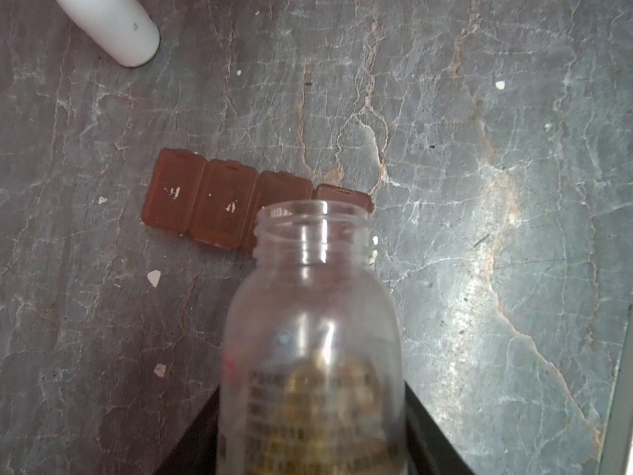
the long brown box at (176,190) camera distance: 14.0 centimetres
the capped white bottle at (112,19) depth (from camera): 14.9 centimetres
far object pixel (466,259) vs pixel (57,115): pixel (57,115)
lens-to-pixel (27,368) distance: 16.5 centimetres
